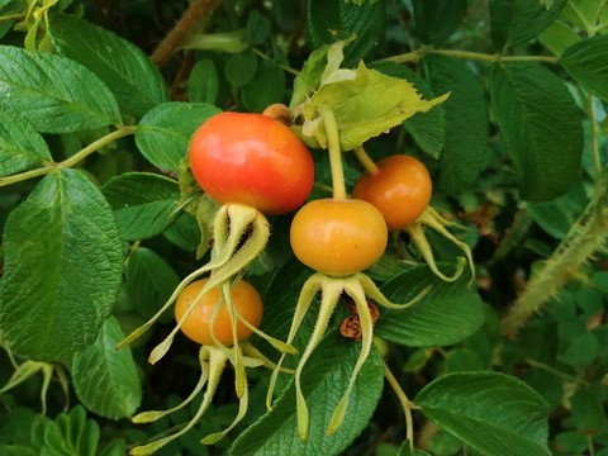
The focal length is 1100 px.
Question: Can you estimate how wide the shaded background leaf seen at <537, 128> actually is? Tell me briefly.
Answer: The shaded background leaf seen at <537, 128>: about 0.020 m.

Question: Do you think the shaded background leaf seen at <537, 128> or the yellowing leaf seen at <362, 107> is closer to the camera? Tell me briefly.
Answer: The yellowing leaf, by the look of it.

